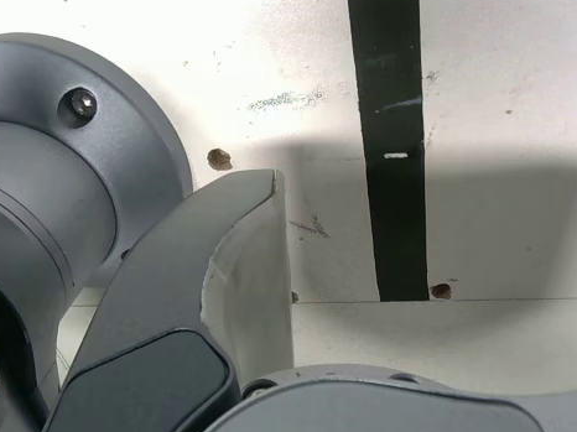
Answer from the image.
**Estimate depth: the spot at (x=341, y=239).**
19.0 cm

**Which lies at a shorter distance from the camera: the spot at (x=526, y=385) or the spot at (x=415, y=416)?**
the spot at (x=415, y=416)

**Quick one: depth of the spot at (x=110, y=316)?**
7.7 cm

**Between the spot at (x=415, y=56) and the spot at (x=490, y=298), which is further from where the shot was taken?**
the spot at (x=490, y=298)

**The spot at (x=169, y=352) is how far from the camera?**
7.0 cm

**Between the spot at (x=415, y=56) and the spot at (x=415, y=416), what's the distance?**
11.8 cm

